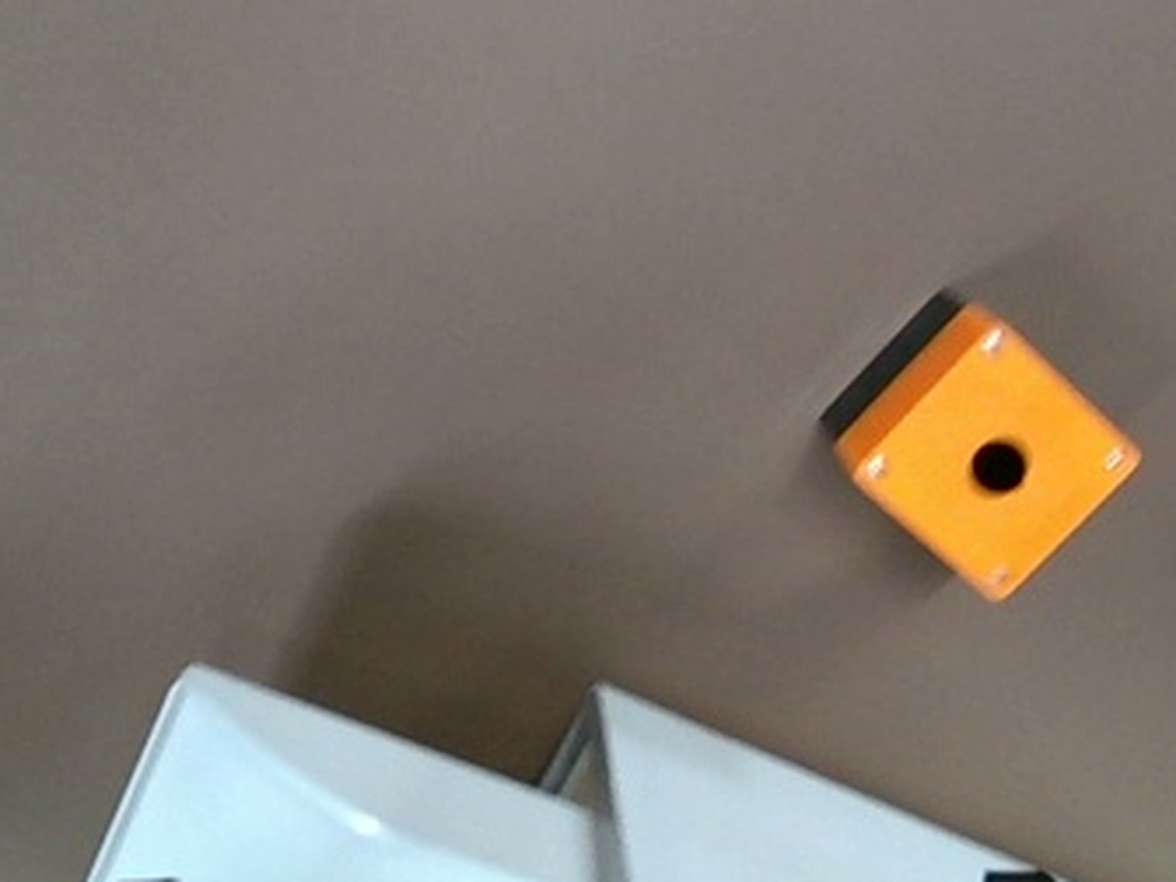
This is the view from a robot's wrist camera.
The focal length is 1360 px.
Q: Estimate how far from the lens the orange box is.
Options: 0.114 m | 0.470 m | 0.056 m | 0.232 m
A: 0.470 m
Q: Tell me the width of the orange box in the real world.
Options: 0.342 m | 0.098 m | 0.183 m
A: 0.098 m
